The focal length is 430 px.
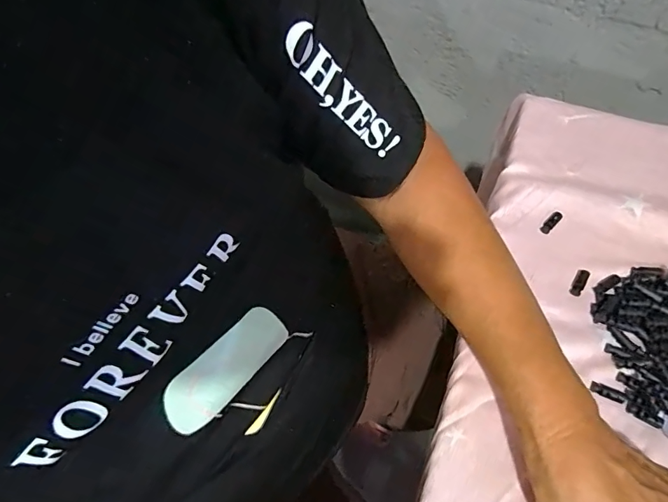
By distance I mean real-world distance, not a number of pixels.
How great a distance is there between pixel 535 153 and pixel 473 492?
0.336m

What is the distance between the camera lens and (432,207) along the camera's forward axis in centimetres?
29.1

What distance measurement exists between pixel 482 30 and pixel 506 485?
0.703 meters

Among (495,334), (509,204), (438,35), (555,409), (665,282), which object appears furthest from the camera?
(438,35)

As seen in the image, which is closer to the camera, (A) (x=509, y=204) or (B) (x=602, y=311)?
(B) (x=602, y=311)

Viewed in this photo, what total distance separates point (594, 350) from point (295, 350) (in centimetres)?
24.4

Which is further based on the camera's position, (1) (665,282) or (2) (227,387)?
(1) (665,282)

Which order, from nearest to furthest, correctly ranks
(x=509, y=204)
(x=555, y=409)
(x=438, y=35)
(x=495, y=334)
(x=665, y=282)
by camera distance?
(x=555, y=409) < (x=495, y=334) < (x=665, y=282) < (x=509, y=204) < (x=438, y=35)

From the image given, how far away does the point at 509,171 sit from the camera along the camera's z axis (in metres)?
0.427

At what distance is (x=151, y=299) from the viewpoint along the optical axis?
200 mm

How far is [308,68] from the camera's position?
8.72 inches

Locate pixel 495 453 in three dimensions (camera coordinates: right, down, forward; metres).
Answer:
(0.120, 0.150, 0.295)

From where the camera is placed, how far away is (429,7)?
0.730m

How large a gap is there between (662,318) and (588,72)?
0.539 meters

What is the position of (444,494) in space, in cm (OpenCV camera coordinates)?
(7.9, 17.4, 28.6)

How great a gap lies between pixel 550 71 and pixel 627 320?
0.556m

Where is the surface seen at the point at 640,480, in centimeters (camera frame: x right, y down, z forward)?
(17.1, 12.8, 21.0)

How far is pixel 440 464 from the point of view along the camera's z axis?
0.975 feet

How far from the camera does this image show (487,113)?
0.823m

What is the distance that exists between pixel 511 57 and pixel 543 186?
1.418 ft

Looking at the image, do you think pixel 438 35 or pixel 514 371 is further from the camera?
pixel 438 35

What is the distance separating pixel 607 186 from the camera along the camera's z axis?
0.399 meters

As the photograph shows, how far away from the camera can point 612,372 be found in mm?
312
